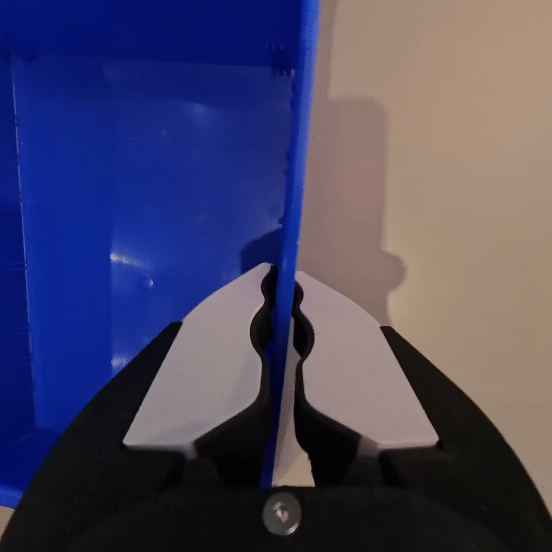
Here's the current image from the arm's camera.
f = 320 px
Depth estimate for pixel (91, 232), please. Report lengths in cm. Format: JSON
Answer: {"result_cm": 21.6}
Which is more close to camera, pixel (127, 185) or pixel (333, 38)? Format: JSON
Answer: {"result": "pixel (333, 38)"}
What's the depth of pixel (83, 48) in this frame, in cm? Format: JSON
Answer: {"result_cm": 19.2}
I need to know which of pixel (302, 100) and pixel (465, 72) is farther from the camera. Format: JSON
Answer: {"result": "pixel (465, 72)"}
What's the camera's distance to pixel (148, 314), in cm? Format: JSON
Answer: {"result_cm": 21.8}
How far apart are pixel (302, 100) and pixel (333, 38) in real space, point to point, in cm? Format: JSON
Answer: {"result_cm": 11.4}
